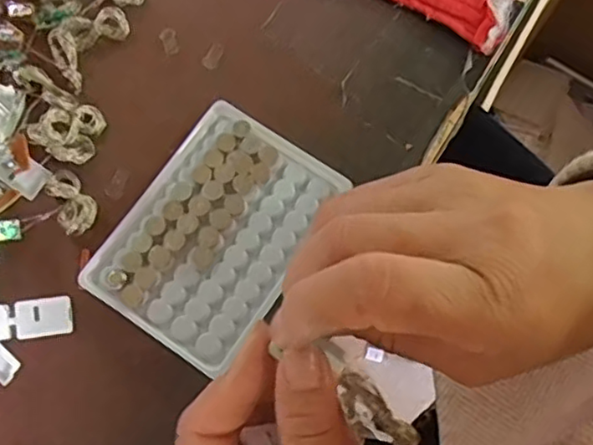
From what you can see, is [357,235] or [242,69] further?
[242,69]

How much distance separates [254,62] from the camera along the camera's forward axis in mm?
385

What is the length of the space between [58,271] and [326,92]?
18.3cm

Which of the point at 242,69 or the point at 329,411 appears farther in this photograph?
the point at 242,69

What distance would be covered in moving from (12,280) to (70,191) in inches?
2.20

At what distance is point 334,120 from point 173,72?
0.101 metres

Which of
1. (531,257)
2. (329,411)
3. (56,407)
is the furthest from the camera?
(56,407)

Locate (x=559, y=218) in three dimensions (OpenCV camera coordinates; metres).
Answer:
(0.087, -0.001, 0.209)

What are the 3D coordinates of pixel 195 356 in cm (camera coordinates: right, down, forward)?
(-5.3, 7.0, 33.3)

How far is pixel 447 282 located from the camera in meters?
0.176

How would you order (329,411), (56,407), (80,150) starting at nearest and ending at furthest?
(329,411) < (56,407) < (80,150)

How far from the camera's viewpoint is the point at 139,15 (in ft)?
1.290

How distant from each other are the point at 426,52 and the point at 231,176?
0.143 metres

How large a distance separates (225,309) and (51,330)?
3.56 inches

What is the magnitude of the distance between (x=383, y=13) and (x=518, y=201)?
23.3 centimetres

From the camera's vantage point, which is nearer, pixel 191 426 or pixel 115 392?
pixel 191 426

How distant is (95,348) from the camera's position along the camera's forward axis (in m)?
0.337

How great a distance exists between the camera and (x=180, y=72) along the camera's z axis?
1.258ft

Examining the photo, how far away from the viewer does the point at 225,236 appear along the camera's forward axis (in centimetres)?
34.9

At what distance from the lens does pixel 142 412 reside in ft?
1.091

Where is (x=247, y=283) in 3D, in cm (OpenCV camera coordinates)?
(-2.7, 3.3, 34.4)

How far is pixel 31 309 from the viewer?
33.1 cm

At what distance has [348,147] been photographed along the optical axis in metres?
0.369
